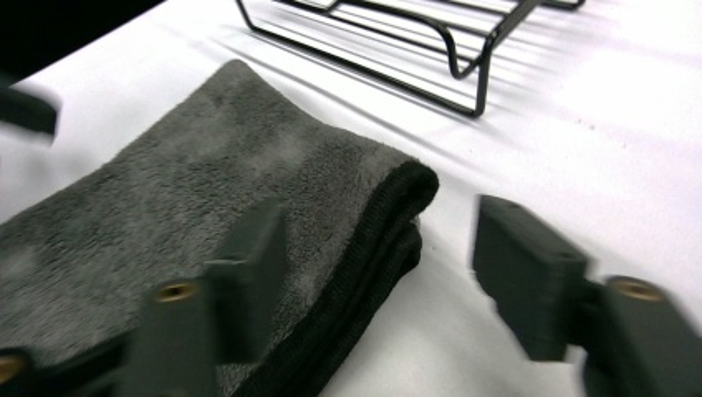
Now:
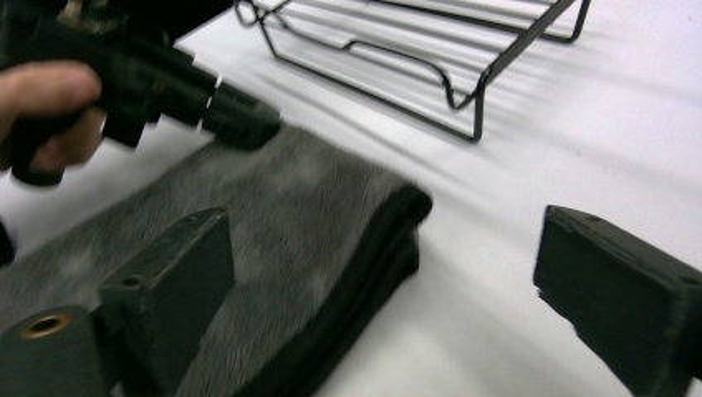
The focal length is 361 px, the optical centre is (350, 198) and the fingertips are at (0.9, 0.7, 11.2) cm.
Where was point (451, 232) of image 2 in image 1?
[455, 217]
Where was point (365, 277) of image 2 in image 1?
[361, 272]
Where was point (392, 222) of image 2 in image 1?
[392, 205]
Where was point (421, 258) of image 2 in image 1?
[423, 248]
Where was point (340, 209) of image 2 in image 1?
[329, 191]
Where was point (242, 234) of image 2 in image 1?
[212, 221]
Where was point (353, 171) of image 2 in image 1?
[343, 149]
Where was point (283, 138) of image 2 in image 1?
[261, 114]
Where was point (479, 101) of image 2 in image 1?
[483, 69]
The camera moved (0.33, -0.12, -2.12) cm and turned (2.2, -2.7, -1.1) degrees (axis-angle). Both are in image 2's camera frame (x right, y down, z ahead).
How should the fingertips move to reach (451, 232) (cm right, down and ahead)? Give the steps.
Match in image 1: (455, 217)
Lens distortion: small
Corrected for the turn = (455, 217) rotated by (-2.2, 2.7, 1.1) degrees = (474, 234)
Shift in x = 474 - 451 = 23 px
Pixels from centre = 474 - 350 = 124 px
Depth = (focal length × move right - pixels from centre × move ahead) / shift = (361 × 0.33 - 124 × (-2.12)) / 23 = (119.13 - (-262.88)) / 23 = 382.01 / 23 = 16.6 cm
Right of the camera = (x - centre x) × depth / focal length = (451 - 350) × 16.6 / 361 = 4.6 cm
Down from the camera = (y - centre y) × depth / focal length = (232 - 198) × 16.6 / 361 = 1.6 cm
Offset = (right, down, depth) - fingertips = (4.6, 1.6, 16.6) - (0.9, 0.7, 11.2) = (3.7, 0.9, 5.4) cm
Would closing now pinch that exact spot? no
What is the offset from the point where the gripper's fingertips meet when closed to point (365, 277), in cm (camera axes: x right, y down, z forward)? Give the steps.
Match in image 1: (361, 272)
Lens distortion: small
Corrected for the turn = (361, 272) rotated by (-2.2, 2.7, 1.1) degrees = (377, 287)
Shift in x = 377 - 365 = 12 px
Pixels from centre = 377 - 350 = 27 px
Depth = (focal length × move right - pixels from centre × move ahead) / shift = (361 × 0.33 - 27 × (-2.12)) / 12 = (119.13 - (-57.24)) / 12 = 176.37 / 12 = 14.7 cm
Right of the camera = (x - centre x) × depth / focal length = (365 - 350) × 14.7 / 361 = 0.6 cm
Down from the camera = (y - centre y) × depth / focal length = (277 - 198) × 14.7 / 361 = 3.2 cm
Offset = (right, down, depth) - fingertips = (0.6, 3.2, 14.7) - (0.9, 0.7, 11.2) = (-0.3, 2.5, 3.5) cm
Would closing now pinch that exact spot? no
